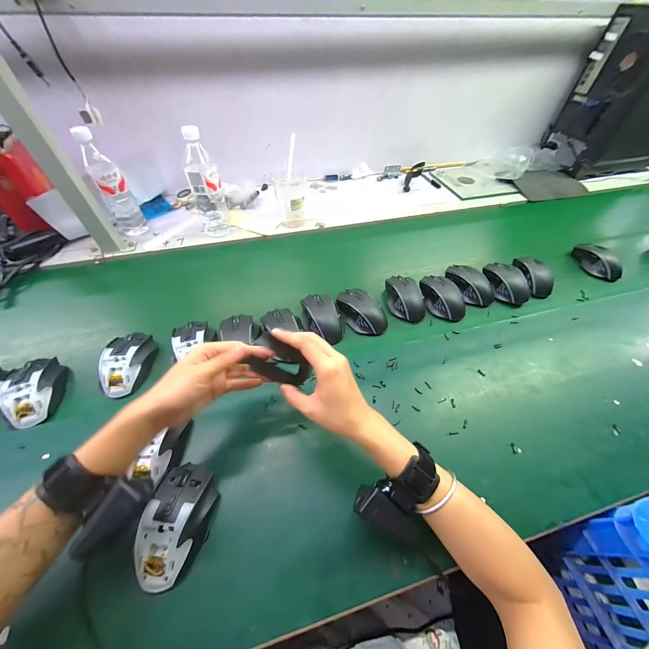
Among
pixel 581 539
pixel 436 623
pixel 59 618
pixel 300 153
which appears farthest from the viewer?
pixel 300 153

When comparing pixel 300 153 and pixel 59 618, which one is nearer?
pixel 59 618

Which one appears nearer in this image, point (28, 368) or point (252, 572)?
point (252, 572)

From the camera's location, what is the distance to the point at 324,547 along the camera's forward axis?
32.0 centimetres

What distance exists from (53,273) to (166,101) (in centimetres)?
48.5

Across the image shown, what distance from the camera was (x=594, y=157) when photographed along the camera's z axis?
2.749ft

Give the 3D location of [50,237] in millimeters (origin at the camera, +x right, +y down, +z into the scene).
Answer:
(-631, -199, 629)

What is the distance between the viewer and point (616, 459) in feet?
1.278

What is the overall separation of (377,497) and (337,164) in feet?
3.040

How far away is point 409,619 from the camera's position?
1.270 ft

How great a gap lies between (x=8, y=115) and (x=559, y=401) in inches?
39.13

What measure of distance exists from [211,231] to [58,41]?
0.389 metres

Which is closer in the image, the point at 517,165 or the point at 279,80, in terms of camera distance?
the point at 279,80

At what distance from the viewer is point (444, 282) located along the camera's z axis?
0.564 metres

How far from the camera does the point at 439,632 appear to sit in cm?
39.4

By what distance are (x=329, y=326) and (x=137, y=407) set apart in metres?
0.309

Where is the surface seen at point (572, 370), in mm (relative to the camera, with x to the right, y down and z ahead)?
(429, 79, 472)

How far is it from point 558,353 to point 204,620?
638 mm

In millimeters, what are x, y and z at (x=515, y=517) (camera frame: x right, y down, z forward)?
(236, 240, 339)

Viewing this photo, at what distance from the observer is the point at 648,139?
2.768ft

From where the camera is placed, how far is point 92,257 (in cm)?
63.0

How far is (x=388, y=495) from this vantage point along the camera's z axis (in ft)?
0.955

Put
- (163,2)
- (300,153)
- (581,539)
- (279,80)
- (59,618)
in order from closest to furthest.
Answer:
(59,618) < (581,539) < (163,2) < (279,80) < (300,153)
